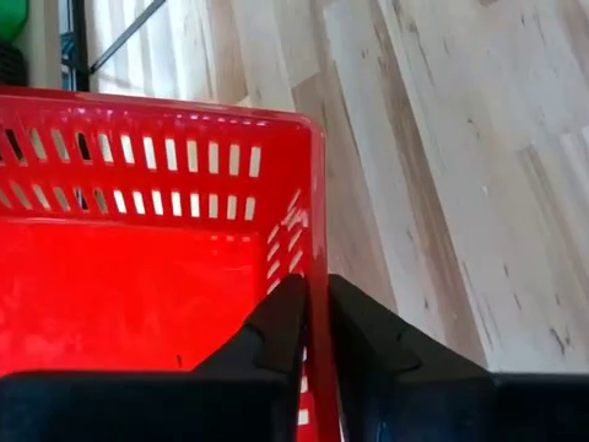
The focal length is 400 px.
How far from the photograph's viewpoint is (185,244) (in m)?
0.161

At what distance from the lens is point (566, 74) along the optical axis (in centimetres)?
21.8

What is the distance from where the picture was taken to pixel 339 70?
1.004ft

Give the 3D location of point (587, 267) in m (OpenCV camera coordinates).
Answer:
(0.149, 0.023, 0.204)

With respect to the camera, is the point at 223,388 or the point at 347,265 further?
the point at 347,265

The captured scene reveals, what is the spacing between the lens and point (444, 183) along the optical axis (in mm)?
250

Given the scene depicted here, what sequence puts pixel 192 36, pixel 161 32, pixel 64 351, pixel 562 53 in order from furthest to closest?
pixel 161 32 → pixel 192 36 → pixel 562 53 → pixel 64 351

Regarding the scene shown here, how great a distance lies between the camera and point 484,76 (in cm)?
24.3

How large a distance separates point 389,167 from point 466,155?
1.95 inches

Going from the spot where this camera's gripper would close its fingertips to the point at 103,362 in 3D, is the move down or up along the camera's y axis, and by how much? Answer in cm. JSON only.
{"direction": "down", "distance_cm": 3.1}

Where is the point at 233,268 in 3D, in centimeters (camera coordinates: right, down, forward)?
(-2.5, 1.9, 16.1)

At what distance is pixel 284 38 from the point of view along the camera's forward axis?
34.2cm

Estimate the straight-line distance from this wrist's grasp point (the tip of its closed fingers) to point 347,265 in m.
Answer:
0.178

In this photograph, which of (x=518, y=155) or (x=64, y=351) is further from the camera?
(x=518, y=155)

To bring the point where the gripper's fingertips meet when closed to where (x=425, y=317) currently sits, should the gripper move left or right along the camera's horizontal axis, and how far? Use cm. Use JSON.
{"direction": "right", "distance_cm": 7.4}

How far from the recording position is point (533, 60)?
0.748 ft

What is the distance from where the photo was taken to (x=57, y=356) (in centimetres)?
14.1

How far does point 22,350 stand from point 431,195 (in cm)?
22.7

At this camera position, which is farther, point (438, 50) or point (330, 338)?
point (438, 50)

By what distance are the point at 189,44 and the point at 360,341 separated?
0.428 m

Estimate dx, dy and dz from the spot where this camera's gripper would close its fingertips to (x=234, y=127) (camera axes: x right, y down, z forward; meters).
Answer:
(-0.025, -0.049, 0.012)

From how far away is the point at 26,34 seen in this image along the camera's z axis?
300 millimetres

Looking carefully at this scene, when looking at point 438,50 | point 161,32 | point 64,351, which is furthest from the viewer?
point 161,32

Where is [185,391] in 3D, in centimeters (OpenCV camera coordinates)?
(-0.9, 1.5, 3.4)

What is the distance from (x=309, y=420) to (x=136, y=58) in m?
0.506

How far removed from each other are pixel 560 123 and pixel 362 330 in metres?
0.208

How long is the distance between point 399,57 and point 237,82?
6.25 inches
